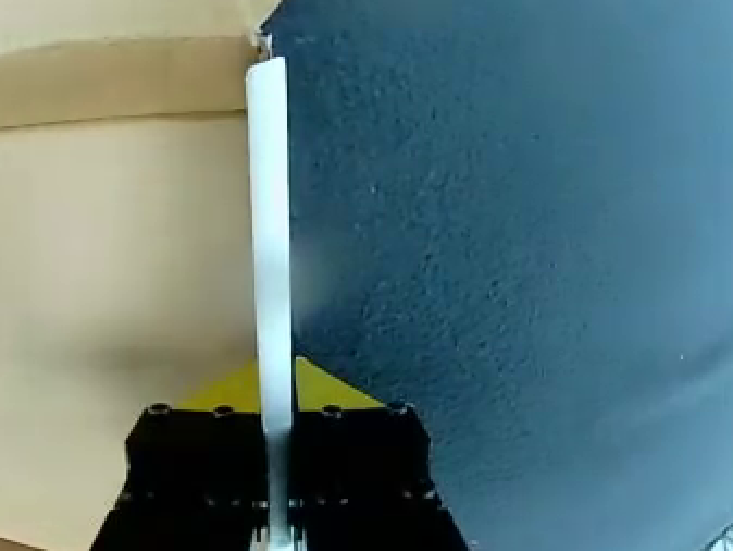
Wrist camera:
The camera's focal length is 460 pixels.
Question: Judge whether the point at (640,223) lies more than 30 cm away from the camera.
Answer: No.

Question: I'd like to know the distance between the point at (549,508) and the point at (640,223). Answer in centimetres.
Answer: Approx. 9.9 cm.

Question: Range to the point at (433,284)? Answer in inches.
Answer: Approx. 4.4 in.

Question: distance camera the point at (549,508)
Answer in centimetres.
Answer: Approx. 13.9 cm.

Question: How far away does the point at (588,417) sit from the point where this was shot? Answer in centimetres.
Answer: Approx. 13.3 cm.

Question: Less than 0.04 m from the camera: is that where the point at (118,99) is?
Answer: No.

